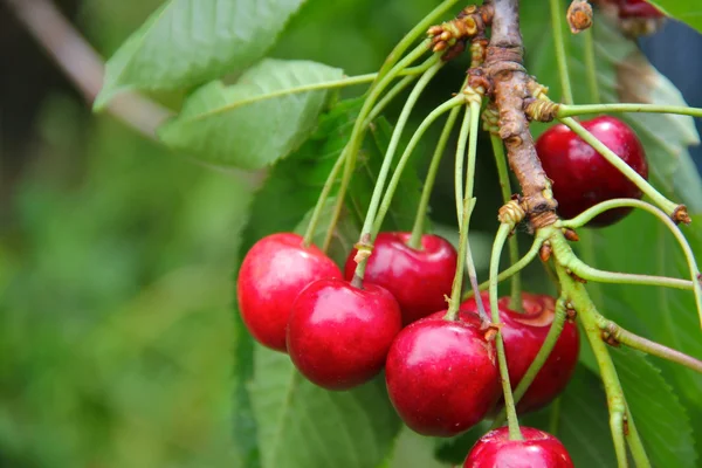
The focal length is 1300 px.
The green stem at pixel column 389, row 158 sits 25 cm from the camera.
In camera coordinates, the red cherry at pixel column 442, row 374 has a depth of 23 cm.
The distance between the lens and the leaf at pixel column 247, row 121 is 28 cm.
Between the leaf at pixel column 247, row 121 and the red cherry at pixel column 442, row 374, the distance is 8 cm.
